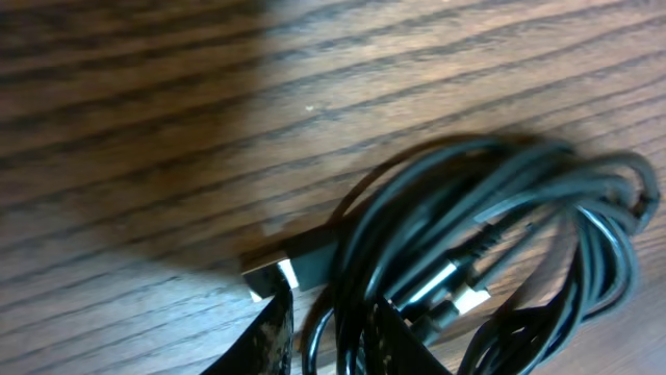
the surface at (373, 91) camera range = 8.3 cm.
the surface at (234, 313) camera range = 9.8 cm.
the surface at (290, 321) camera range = 8.8 cm.
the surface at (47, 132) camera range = 6.3 cm.
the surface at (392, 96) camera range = 8.5 cm.
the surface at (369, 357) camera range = 8.3 cm.
